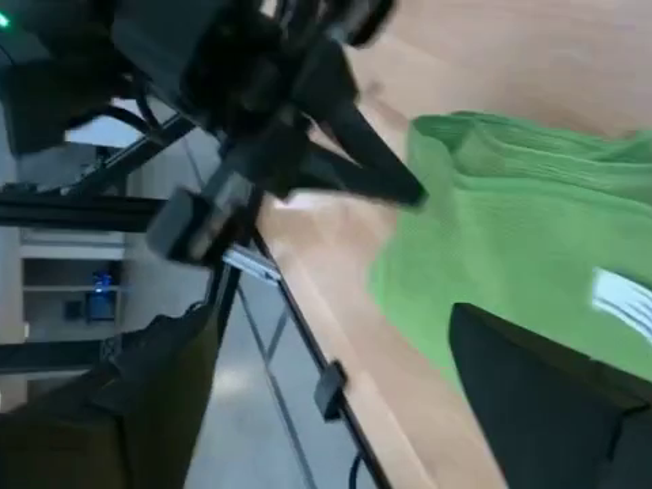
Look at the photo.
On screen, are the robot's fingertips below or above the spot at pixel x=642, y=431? Above
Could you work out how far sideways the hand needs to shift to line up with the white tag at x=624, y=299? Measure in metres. 0.119 m right
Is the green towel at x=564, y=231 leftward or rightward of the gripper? Right
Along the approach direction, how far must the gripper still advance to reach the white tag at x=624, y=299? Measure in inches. 2.2 in
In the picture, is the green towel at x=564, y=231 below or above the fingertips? Above
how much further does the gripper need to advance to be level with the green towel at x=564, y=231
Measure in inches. 3.0 in
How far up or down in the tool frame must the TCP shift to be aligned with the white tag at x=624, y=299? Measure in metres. 0.022 m down
